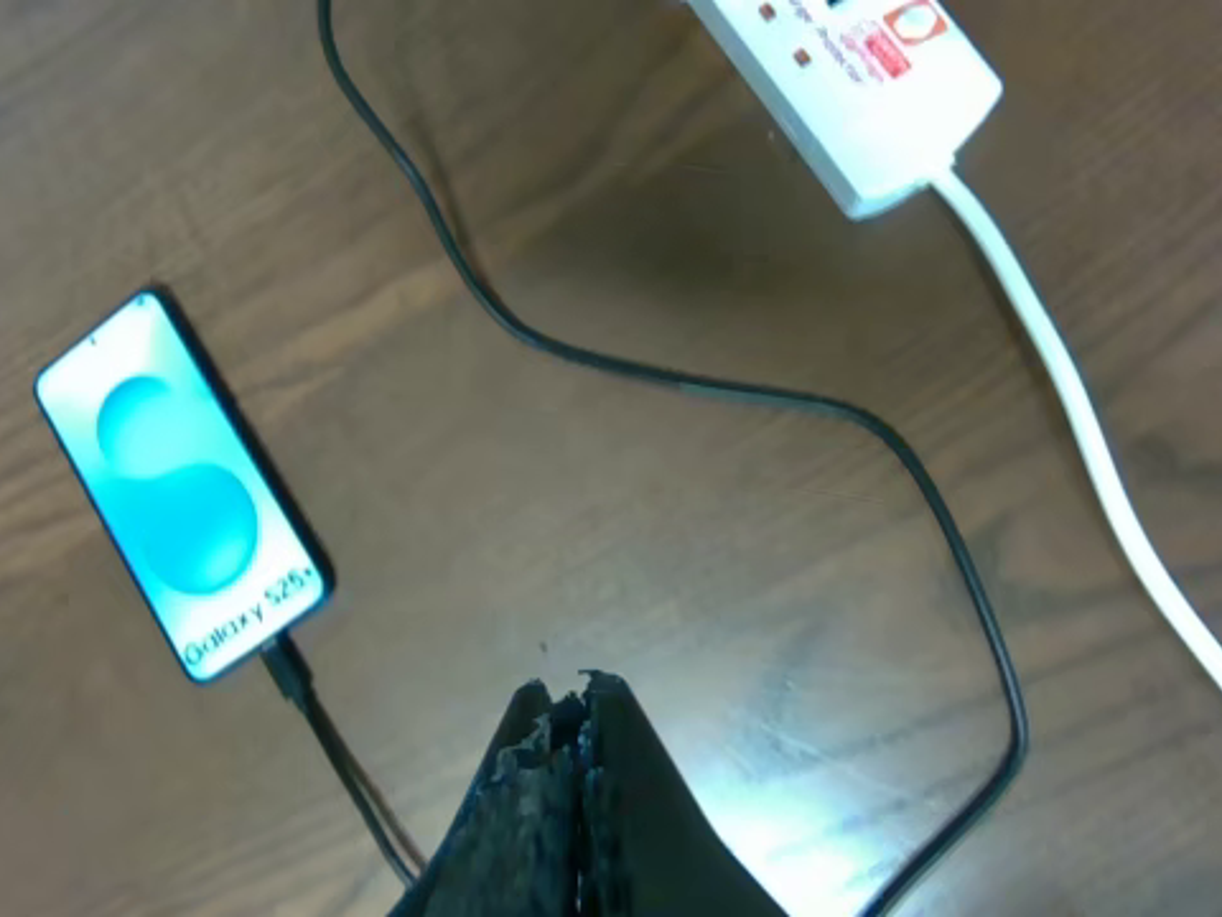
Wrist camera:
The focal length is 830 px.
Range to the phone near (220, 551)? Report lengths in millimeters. 338 mm.
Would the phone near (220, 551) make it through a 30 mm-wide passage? No.
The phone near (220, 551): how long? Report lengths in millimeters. 155 mm.
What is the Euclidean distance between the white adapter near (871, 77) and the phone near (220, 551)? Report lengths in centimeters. 31 cm.
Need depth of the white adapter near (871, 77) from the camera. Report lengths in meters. 0.29 m.
